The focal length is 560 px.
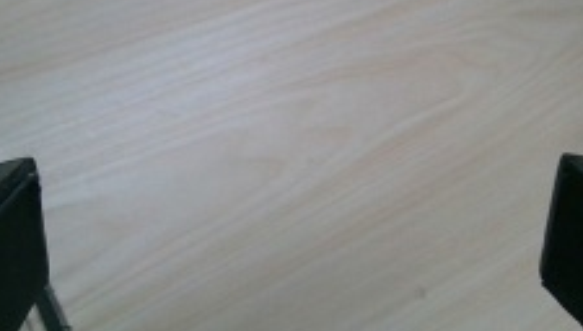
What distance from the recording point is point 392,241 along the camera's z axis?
28.5cm

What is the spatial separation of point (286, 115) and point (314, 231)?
0.191 feet

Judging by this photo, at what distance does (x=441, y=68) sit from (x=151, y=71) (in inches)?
6.18

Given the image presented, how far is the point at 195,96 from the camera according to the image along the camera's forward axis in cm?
26.4

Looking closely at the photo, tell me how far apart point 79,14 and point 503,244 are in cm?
24.3

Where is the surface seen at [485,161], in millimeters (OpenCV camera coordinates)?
(103, -2, 312)

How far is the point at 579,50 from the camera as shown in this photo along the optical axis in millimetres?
348

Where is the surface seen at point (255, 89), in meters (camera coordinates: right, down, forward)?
(-0.018, -0.038, 0.274)

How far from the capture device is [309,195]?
274 mm

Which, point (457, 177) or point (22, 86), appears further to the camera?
point (457, 177)

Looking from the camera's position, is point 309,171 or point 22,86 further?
point 309,171

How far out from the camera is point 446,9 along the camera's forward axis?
0.32m

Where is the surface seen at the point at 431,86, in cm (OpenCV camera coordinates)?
(7.4, -4.3, 30.9)

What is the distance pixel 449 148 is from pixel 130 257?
17.3 centimetres

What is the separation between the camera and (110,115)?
249 millimetres

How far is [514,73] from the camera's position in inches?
12.96

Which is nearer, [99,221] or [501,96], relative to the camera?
[99,221]

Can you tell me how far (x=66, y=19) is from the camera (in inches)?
9.80

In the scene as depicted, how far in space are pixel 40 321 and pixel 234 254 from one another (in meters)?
0.09

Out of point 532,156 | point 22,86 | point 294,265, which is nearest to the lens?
point 22,86

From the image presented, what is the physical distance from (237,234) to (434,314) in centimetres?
10.6

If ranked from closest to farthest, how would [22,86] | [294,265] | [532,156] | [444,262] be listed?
[22,86], [294,265], [444,262], [532,156]

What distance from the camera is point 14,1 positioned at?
0.24m
